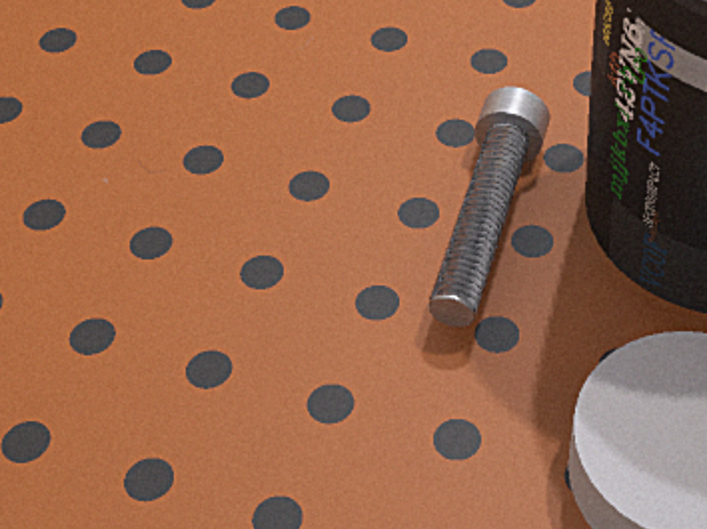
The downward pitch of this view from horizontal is 51°.
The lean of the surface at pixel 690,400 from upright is 90°.
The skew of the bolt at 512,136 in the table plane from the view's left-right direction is 72°.
